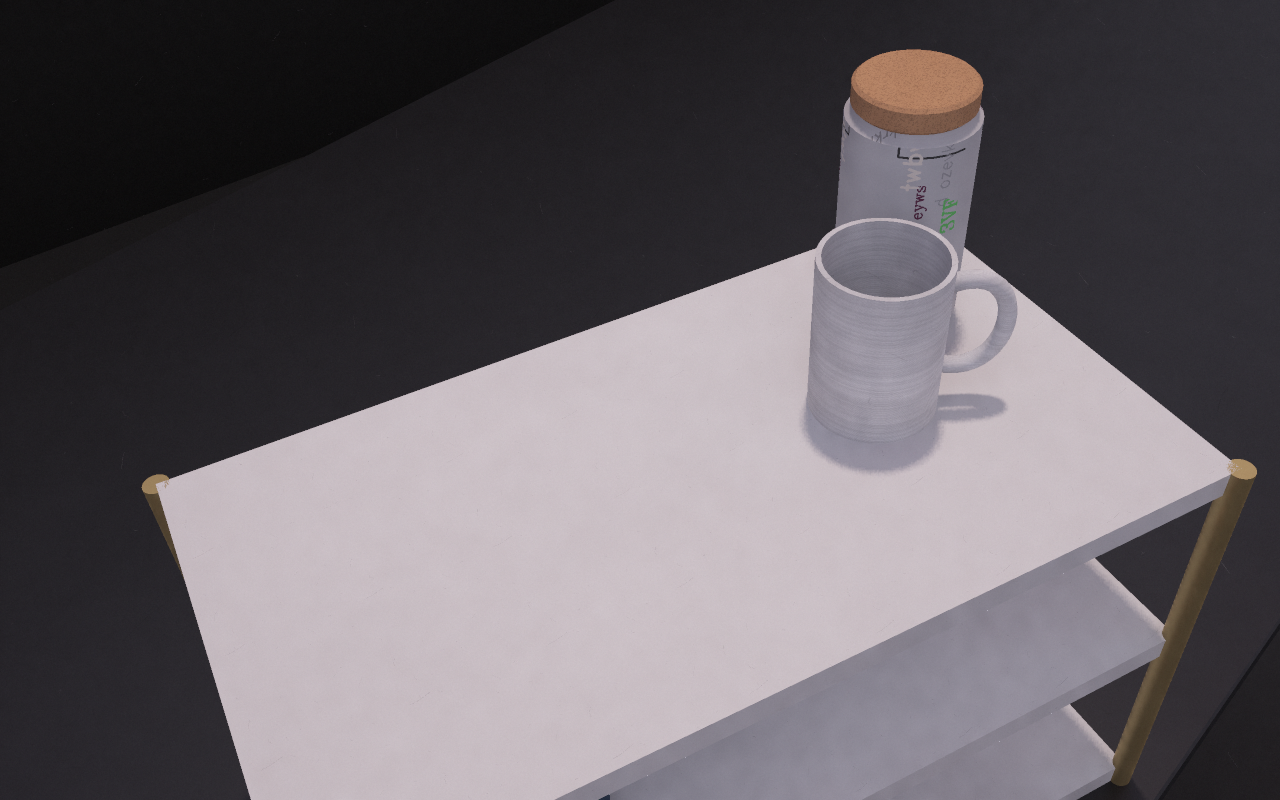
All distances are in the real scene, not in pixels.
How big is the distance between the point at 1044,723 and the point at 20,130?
8.474 feet

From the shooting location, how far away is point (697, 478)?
64.9cm

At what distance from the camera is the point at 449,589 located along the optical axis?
602 mm

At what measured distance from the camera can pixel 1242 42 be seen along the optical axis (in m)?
1.576

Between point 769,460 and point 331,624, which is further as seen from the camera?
point 769,460

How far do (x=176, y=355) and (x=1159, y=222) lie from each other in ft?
3.330

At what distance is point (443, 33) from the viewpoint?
316.5 centimetres

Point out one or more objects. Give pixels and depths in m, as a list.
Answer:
- mug (890, 339): 0.612 m

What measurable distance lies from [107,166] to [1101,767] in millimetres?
2652

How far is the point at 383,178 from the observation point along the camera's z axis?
1.438 metres

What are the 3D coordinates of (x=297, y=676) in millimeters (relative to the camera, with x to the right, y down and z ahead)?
(-158, 127, 569)

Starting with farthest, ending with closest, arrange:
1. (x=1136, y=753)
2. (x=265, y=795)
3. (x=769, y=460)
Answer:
(x=1136, y=753), (x=769, y=460), (x=265, y=795)

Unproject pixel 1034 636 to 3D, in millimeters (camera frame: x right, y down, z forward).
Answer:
(234, 140, 734)

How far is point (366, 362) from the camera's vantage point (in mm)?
1194

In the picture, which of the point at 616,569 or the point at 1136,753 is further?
the point at 1136,753

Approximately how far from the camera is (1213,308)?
119.2 cm

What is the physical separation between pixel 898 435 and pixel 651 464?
0.132 metres

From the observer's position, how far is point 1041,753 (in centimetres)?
83.3
